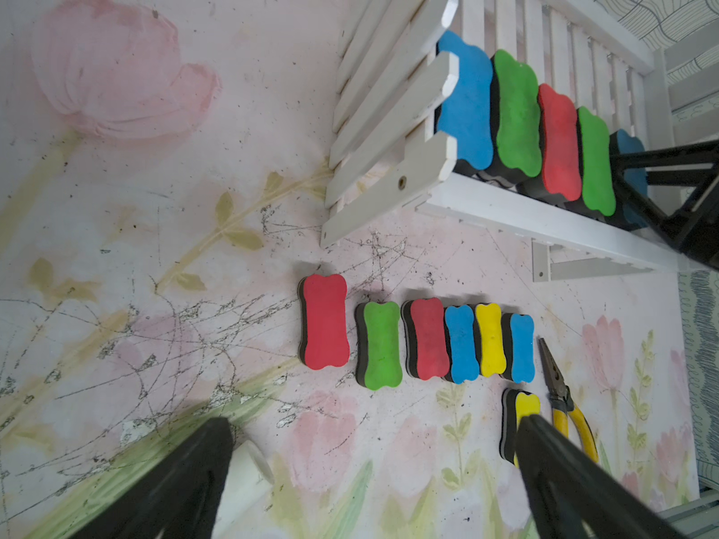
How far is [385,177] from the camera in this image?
167 mm

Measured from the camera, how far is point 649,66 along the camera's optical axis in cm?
28.1

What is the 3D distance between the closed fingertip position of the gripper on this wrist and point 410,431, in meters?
0.220

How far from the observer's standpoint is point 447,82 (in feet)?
0.420

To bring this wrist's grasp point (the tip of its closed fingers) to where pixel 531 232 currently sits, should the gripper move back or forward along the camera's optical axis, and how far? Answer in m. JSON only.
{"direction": "forward", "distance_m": 0.090}

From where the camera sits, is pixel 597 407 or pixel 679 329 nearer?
pixel 597 407

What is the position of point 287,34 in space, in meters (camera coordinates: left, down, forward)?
(0.067, -0.208, 0.284)

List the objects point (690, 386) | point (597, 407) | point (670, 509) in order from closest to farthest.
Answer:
point (597, 407) < point (670, 509) < point (690, 386)

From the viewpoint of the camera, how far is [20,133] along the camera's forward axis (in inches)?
8.04

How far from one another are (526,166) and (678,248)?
0.110 meters

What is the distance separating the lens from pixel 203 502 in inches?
3.39

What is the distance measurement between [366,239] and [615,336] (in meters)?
0.429

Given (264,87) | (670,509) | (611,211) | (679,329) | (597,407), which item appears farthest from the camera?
(679,329)

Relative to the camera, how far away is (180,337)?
22.7cm

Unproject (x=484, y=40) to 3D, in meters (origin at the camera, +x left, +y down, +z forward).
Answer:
(-0.085, -0.146, 0.198)

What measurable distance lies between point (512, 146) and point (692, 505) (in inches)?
27.46

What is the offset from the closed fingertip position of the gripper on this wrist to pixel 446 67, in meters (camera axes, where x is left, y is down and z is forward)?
(-0.033, -0.131, 0.032)

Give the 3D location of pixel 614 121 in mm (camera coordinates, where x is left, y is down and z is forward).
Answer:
(-236, -128, 265)

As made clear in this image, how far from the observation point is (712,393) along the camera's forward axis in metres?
0.540

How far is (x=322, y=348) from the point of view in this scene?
245 mm

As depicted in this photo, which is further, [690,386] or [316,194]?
[690,386]

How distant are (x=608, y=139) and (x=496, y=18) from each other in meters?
0.116

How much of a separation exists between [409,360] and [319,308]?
4.11 inches

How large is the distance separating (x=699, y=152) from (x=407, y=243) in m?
0.214

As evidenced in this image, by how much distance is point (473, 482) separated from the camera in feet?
1.022

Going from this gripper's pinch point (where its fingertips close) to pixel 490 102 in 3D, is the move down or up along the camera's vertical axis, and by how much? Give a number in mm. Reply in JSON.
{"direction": "up", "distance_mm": 139}

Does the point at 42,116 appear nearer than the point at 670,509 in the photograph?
Yes
